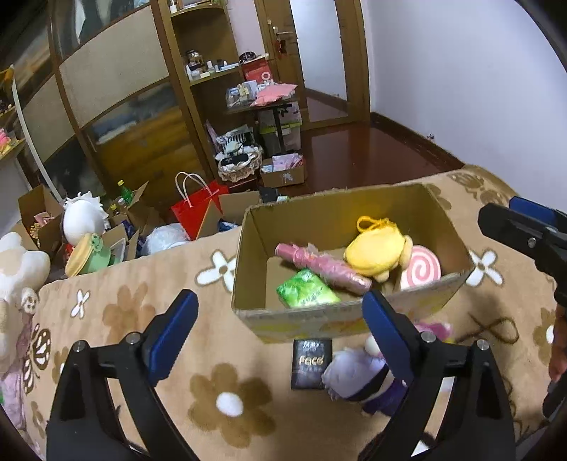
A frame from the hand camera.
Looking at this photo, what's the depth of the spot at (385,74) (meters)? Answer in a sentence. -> The camera is separated from the spot at (385,74) by 1.389 metres.
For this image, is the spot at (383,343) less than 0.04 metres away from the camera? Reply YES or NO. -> NO.
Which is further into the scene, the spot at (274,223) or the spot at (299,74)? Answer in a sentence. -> From the camera's viewpoint, the farther of the spot at (274,223) and the spot at (299,74) is the spot at (299,74).
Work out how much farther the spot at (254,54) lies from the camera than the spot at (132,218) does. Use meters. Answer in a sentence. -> The distance from the camera to the spot at (254,54) exceeds that to the spot at (132,218) by 0.327 metres.
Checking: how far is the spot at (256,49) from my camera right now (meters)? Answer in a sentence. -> The photo places the spot at (256,49) at a depth of 1.203 metres.
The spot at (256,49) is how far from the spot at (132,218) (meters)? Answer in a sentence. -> The distance separating the spot at (132,218) and the spot at (256,49) is roughly 1.438 metres.
